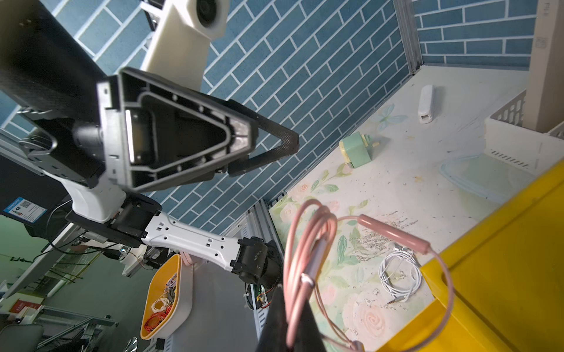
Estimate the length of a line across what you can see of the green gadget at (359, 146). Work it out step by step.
True size ≈ 8.6 cm
Edge pixels: (353, 133), (367, 162)
Apparent size = √((367 − 353)² + (162 − 133)²) = 32 px
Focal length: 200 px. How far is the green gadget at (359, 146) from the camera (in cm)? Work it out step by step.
Distance = focal length × true size ÷ apparent size = 200 × 8.6 ÷ 32 = 53.8 cm
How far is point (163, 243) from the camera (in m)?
0.404
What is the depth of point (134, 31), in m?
0.442
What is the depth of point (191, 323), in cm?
61.5
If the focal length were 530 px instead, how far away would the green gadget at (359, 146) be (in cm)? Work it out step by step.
Distance = focal length × true size ÷ apparent size = 530 × 8.6 ÷ 32 = 142.4 cm
